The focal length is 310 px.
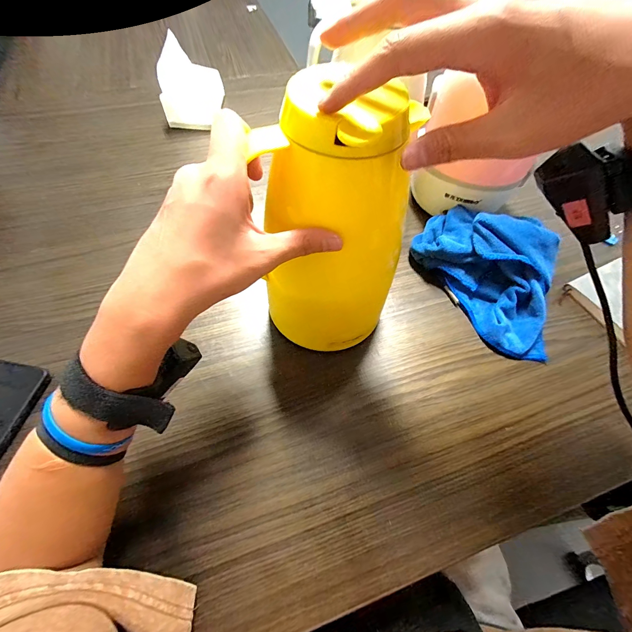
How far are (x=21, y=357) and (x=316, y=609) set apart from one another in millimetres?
425

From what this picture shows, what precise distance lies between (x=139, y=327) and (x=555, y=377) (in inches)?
18.15

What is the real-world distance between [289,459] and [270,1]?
5.243 feet

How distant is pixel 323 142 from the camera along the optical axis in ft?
0.66

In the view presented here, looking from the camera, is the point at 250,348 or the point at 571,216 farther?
the point at 250,348

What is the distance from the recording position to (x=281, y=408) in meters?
0.36

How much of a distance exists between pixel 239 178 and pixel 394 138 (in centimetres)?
11.3

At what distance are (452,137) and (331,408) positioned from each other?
28.7 centimetres

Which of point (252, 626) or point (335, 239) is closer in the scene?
point (335, 239)

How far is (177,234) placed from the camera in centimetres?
19.9

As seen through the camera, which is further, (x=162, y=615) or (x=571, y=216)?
(x=162, y=615)

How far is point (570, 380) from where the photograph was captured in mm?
389

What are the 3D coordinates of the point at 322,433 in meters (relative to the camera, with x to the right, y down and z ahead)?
(0.007, 0.132, 0.350)

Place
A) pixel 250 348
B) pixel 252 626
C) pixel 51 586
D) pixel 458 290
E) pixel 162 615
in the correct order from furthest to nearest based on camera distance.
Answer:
1. pixel 458 290
2. pixel 250 348
3. pixel 252 626
4. pixel 162 615
5. pixel 51 586

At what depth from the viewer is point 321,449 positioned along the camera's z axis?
1.118 feet

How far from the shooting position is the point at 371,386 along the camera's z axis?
1.244 feet

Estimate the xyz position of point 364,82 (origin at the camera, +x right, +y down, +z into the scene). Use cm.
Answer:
(2.7, -13.1, 17.4)

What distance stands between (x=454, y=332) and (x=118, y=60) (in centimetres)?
101.0

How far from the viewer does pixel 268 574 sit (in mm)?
284

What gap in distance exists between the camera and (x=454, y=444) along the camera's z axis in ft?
1.14

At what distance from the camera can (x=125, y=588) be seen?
225 mm

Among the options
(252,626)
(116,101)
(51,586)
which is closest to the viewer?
(51,586)

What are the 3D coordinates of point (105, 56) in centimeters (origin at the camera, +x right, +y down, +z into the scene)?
(-52.9, -65.4, 78.2)
